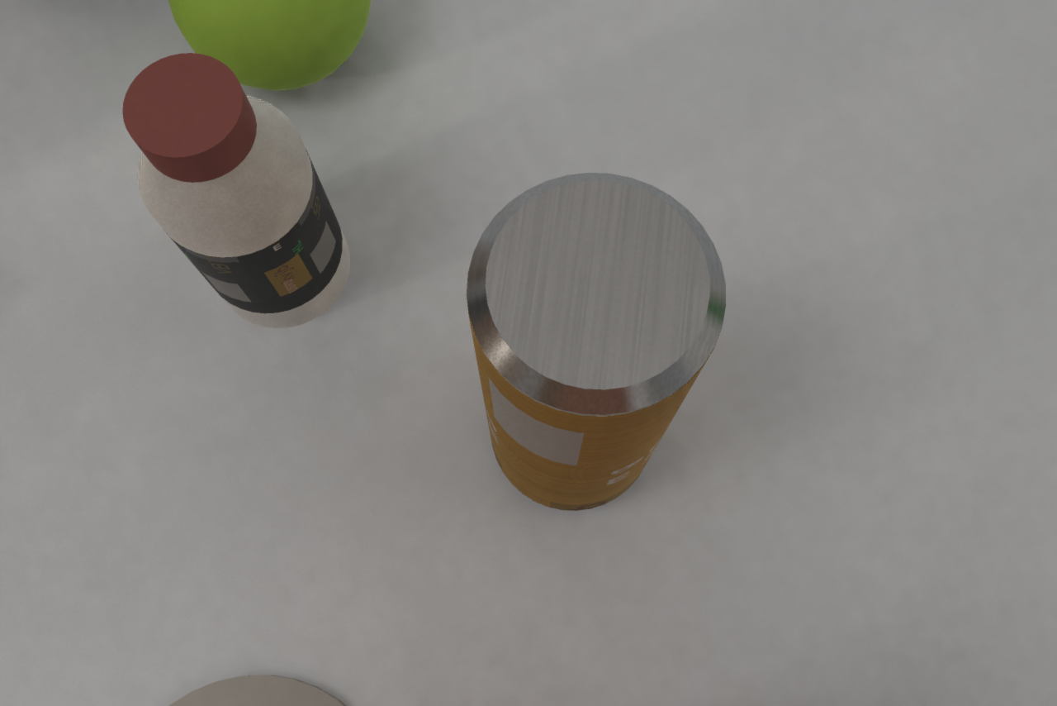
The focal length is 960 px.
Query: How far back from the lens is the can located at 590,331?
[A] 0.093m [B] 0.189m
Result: [B]
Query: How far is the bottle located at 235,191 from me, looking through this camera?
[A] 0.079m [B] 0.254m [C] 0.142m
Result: [B]
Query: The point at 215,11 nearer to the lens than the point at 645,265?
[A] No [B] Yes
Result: [A]
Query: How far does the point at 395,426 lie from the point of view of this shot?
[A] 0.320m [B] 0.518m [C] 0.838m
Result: [A]
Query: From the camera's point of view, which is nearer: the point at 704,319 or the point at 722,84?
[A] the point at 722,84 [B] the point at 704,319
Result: [B]
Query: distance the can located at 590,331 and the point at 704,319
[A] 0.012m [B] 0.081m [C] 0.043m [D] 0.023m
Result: [D]
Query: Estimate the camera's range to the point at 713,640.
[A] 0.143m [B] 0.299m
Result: [B]
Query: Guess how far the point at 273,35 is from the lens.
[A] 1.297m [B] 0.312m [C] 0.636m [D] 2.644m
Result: [B]
